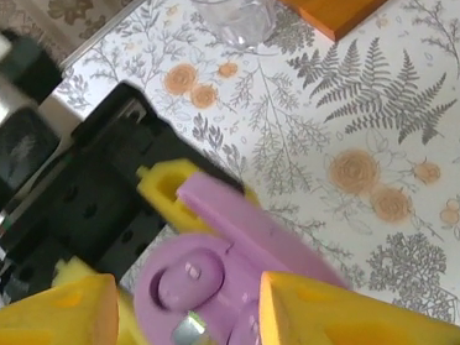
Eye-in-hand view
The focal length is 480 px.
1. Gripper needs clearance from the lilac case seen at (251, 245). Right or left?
left
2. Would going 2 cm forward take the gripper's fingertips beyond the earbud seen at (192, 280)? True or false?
false
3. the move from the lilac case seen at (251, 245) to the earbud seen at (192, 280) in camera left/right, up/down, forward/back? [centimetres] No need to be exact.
1 to the left, 2 down and 3 forward
